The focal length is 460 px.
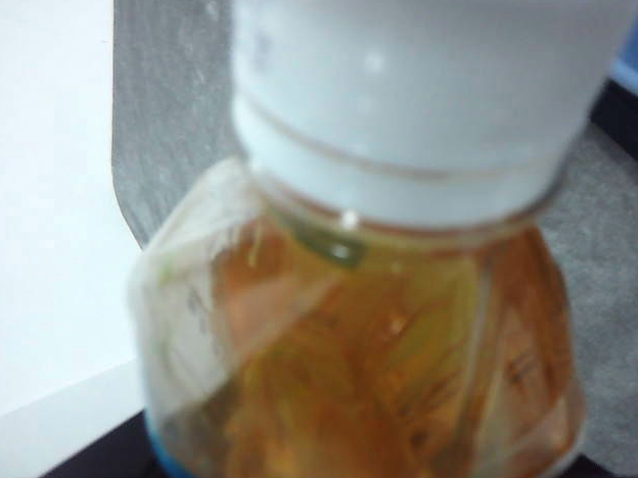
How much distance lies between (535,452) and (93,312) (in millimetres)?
785

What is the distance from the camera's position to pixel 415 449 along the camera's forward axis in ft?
0.331

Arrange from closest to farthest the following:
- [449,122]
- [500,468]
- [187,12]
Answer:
[500,468]
[449,122]
[187,12]

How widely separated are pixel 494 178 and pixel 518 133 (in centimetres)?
2.0

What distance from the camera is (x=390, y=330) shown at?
0.167m

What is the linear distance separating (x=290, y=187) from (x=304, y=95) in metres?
0.049

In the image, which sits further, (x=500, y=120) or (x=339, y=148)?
(x=339, y=148)

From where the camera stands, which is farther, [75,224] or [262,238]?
[75,224]

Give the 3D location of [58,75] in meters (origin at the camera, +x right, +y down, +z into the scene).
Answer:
(-0.319, -0.202, 0.577)

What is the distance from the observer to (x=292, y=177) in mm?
257

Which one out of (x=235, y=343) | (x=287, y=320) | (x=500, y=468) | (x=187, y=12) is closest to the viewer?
(x=500, y=468)

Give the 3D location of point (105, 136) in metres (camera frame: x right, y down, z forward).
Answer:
(-0.313, -0.151, 0.690)

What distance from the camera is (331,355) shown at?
4.91 inches

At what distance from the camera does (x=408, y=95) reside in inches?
8.17

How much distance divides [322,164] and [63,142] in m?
0.553

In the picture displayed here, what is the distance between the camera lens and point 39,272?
27.49 inches

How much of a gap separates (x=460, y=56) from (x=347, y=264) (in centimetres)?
9.7

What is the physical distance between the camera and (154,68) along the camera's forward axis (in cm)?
54.5

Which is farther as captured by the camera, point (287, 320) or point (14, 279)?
point (14, 279)

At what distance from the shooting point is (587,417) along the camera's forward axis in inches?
9.09

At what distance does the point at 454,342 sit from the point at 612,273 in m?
0.083

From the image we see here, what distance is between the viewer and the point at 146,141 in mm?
642

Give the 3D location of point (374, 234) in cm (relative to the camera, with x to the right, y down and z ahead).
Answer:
(2.6, -0.2, 21.8)
